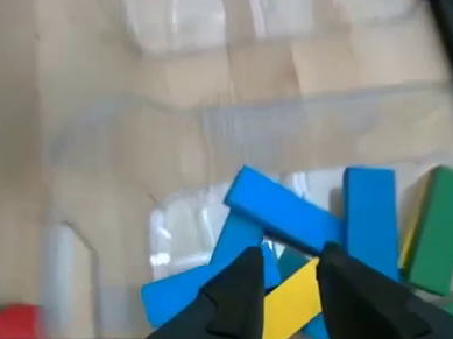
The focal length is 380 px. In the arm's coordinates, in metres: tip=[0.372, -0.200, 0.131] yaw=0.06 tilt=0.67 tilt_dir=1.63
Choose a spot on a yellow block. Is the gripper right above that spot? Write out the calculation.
Yellow block: at (289, 306)
Where the gripper would land: (274, 288)
Error right in the image ~ 0.008 m
Error up in the image ~ -0.011 m
Image right, in the arm's axes = (cos(yaw), sin(yaw)) = (cos(0.06), sin(0.06)) = (0.998, 0.060)
Image up, in the arm's axes = (-sin(yaw), cos(yaw)) = (-0.060, 0.998)
Move = error right * image right + error up * image up = 0.008 * (0.998, 0.060) + (-0.011) * (-0.060, 0.998) = (0.009, -0.010) m
Target = tip + move = (0.372, -0.200) + (0.009, -0.010) = (0.381, -0.210) m
Distance to move = sqrt(0.009**2 + (-0.010)**2) = 0.013 m
Lined up (within 0.02 m)? 0.013 < 0.02, so yes
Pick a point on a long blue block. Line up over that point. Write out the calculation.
Long blue block: at (283, 211)
Where the gripper would land: (274, 288)
Error right in the image ~ 0.007 m
Error up in the image ~ 0.044 m
Image right, in the arm's axes = (cos(yaw), sin(yaw)) = (cos(0.06), sin(0.06)) = (0.998, 0.060)
Image up, in the arm's axes = (-sin(yaw), cos(yaw)) = (-0.060, 0.998)
Move = error right * image right + error up * image up = 0.007 * (0.998, 0.060) + 0.044 * (-0.060, 0.998) = (0.004, 0.044) m
Target = tip + move = (0.372, -0.200) + (0.004, 0.044) = (0.376, -0.156) m
Distance to move = sqrt(0.004**2 + 0.044**2) = 0.044 m
Lined up already (within 0.02 m)? 0.044 >= 0.02, so no
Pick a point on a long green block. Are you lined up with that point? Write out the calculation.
Long green block: at (439, 226)
Where the gripper would land: (274, 288)
Error right in the image ~ 0.098 m
Error up in the image ~ 0.035 m
Image right, in the arm's axes = (cos(yaw), sin(yaw)) = (cos(0.06), sin(0.06)) = (0.998, 0.060)
Image up, in the arm's axes = (-sin(yaw), cos(yaw)) = (-0.060, 0.998)
Move = error right * image right + error up * image up = 0.098 * (0.998, 0.060) + 0.035 * (-0.060, 0.998) = (0.096, 0.041) m
Target = tip + move = (0.372, -0.200) + (0.096, 0.041) = (0.468, -0.159) m
Distance to move = sqrt(0.096**2 + 0.041**2) = 0.104 m
Lined up (within 0.02 m)? 0.104 >= 0.02, so no
